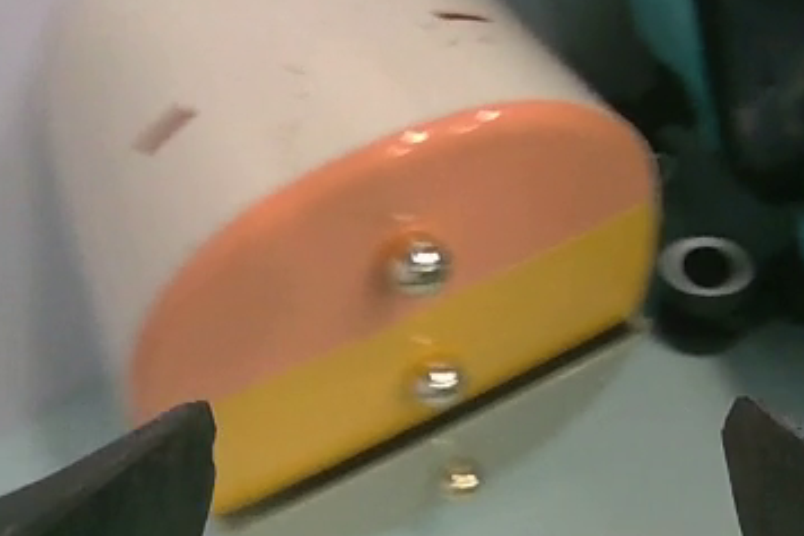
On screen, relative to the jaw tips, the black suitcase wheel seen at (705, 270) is higher.
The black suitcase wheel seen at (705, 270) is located 374 millimetres from the end effector's fingertips.
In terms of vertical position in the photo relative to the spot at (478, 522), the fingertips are further up.
